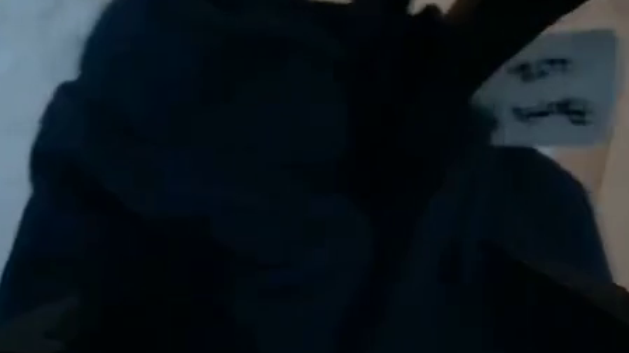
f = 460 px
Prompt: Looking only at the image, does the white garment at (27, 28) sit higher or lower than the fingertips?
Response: Higher

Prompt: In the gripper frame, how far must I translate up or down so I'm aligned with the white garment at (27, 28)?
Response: Up by 51 mm

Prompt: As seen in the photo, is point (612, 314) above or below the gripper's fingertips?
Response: Below

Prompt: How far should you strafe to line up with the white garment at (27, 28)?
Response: Left by 127 mm

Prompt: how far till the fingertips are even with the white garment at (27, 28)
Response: About 101 mm

